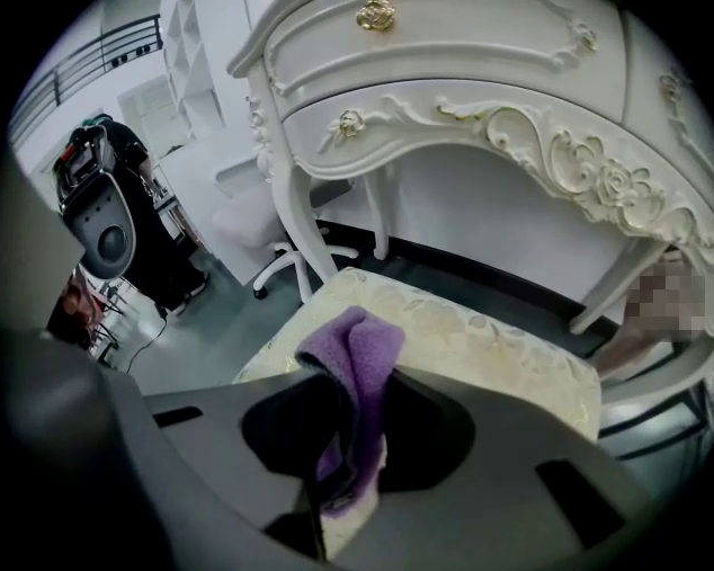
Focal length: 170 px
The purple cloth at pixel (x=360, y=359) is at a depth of 9.3 cm.
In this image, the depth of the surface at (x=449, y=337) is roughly 12.5 cm.
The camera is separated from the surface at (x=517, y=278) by 50.2 cm.
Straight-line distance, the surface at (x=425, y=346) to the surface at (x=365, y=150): 19.8 cm.
